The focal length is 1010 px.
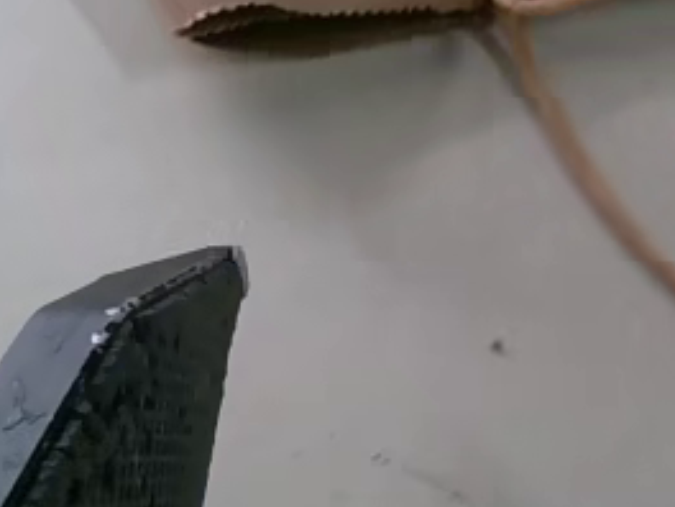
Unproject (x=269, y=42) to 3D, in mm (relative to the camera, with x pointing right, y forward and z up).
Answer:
(-12, 188, 39)

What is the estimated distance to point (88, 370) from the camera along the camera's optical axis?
7.3 centimetres

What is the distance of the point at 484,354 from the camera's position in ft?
0.499

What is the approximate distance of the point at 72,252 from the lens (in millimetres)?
155

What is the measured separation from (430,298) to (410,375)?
15mm

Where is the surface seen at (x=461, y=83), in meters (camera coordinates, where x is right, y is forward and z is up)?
(0.024, 0.188, 0.032)

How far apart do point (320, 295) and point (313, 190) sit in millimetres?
21

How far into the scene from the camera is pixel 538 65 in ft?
0.638

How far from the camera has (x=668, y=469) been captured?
14.4cm

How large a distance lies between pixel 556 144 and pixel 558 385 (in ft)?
0.167

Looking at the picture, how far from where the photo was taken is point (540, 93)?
0.618 feet

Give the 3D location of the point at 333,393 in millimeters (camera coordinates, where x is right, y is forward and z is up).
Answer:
(0, 145, -20)

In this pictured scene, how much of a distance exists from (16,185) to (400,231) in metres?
0.059

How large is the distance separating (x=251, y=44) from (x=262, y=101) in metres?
0.014

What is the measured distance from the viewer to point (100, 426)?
0.072m

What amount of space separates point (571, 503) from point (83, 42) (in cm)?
11.3

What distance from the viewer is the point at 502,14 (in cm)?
19.5

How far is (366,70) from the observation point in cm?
18.7
